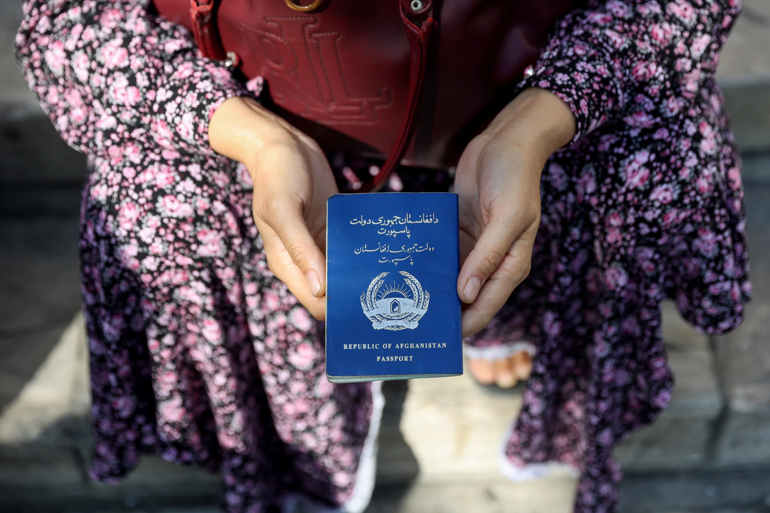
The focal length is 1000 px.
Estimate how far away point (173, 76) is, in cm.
74.0
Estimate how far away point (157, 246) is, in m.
0.757
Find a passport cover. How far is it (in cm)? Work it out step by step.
Pixel: (392, 286)
Edge pixels: (392, 378), (393, 192)
Size in pixels = √((393 − 392)² + (378 − 192)²) = 186 px
Real size ≈ 12.3 cm
Depth = focal length × real size / size in pixels = 1000 × 12.3 / 186 = 66.1 cm
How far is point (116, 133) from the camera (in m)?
0.764
